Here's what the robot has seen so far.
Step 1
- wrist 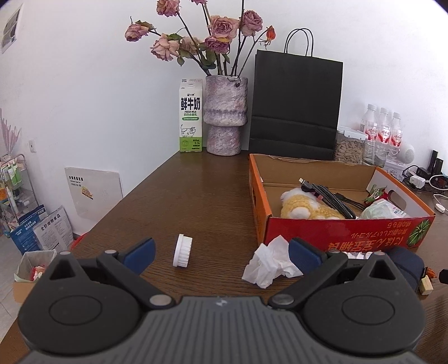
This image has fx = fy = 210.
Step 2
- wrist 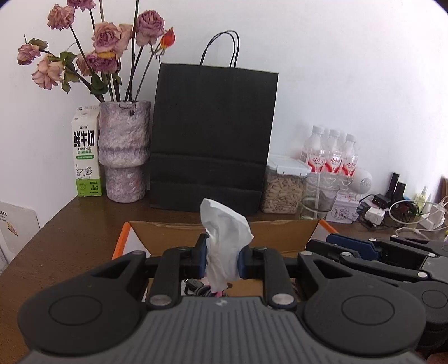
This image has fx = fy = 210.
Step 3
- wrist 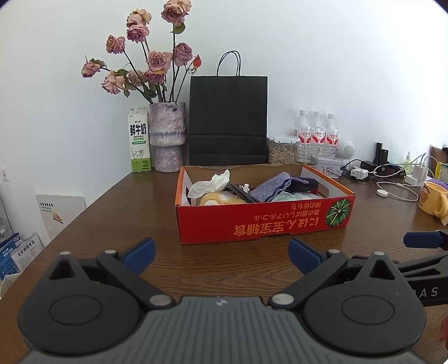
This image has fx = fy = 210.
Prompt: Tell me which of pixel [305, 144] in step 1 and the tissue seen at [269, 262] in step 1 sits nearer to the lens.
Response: the tissue seen at [269, 262] in step 1

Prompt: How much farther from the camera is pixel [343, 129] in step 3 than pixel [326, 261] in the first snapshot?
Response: 26 inches

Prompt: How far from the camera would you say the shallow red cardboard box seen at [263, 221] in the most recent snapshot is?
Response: around 13 inches

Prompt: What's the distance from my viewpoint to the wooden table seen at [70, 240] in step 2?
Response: around 12 inches

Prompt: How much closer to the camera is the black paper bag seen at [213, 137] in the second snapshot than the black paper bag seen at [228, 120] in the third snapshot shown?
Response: 9 inches

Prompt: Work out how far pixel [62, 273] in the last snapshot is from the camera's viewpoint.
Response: around 3 inches

